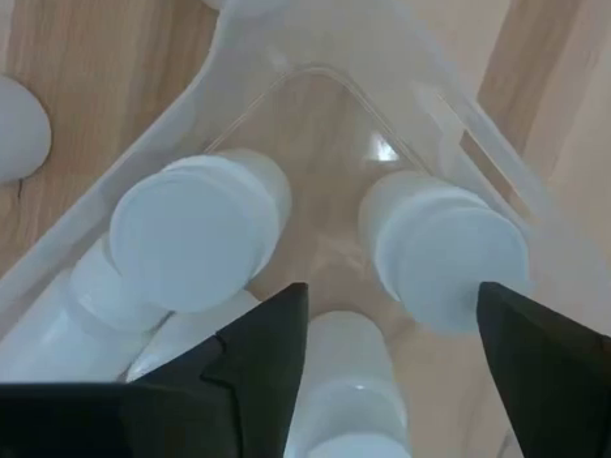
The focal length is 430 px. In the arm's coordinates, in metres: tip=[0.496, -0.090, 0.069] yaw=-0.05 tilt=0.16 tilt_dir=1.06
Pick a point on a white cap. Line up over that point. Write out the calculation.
White cap: pixel (105, 296)
Where the gripper would land: (394, 295)
Gap right in the image ≈ -0.090 m
Gap up in the image ≈ -0.010 m
Image right, in the arm's axes = (cos(yaw), sin(yaw)) = (cos(-0.05), sin(-0.05)) = (0.999, -0.050)
Image up, in the arm's axes = (-sin(yaw), cos(yaw)) = (0.050, 0.999)
Move = gap right · image right + gap up · image up = -0.090 · (0.999, -0.050) + (-0.010) · (0.050, 0.999) = (-0.090, -0.005) m
New position = tip + move = (0.496, -0.090) + (-0.090, -0.005) = (0.406, -0.095) m
Distance to move = √((-0.090)² + (-0.005)²) = 0.090 m
Lined up to begin with (within 0.02 m)? 0.090 ≥ 0.02, so no
